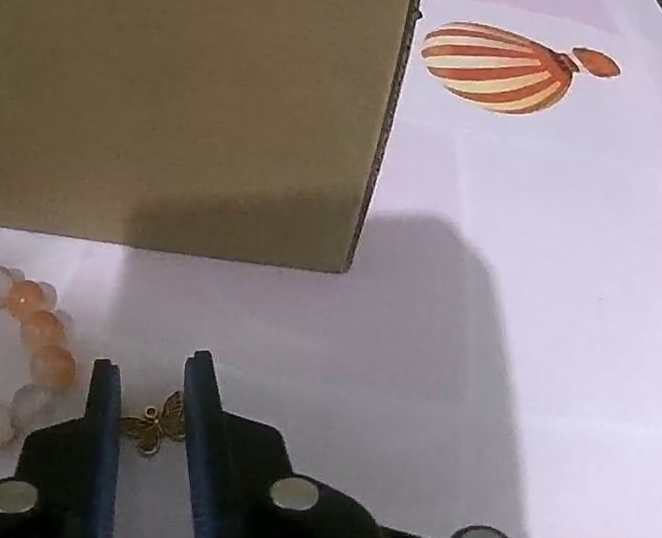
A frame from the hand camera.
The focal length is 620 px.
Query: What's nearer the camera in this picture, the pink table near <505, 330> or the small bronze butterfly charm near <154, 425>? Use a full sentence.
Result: Comparing how far the pink table near <505, 330> and the small bronze butterfly charm near <154, 425> are from the camera, the nearer is the small bronze butterfly charm.
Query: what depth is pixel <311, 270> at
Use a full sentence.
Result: Pixel <311, 270> has a depth from the camera of 15.2 centimetres.
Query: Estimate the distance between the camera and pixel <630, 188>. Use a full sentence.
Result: Relative to the camera, pixel <630, 188> sits at a depth of 19.2 centimetres.
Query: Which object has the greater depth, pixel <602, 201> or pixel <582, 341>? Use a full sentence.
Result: Of the two, pixel <602, 201> and pixel <582, 341>, the farther is pixel <602, 201>.
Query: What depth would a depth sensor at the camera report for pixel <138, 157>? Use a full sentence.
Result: From the viewpoint of this photo, pixel <138, 157> is 12.2 centimetres away.
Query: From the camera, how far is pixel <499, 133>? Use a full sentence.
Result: The distance from the camera to pixel <499, 133> comes out to 19.7 centimetres.
